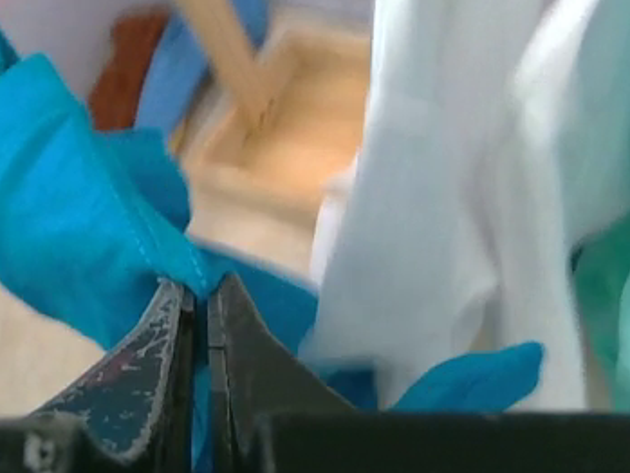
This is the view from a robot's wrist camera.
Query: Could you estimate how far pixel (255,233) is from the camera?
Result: Somewhere near 76.1 centimeters.
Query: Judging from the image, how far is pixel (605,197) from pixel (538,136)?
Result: 8.8 centimeters
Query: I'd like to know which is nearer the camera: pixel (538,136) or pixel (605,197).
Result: Pixel (538,136) is nearer the lens.
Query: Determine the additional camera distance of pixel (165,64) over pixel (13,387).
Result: My estimate is 13.0 centimeters.
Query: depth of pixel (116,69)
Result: Estimated at 94.3 centimeters.
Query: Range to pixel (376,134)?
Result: About 26.9 centimeters from the camera.
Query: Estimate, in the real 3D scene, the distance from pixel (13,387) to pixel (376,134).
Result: Approximately 59.0 centimeters.
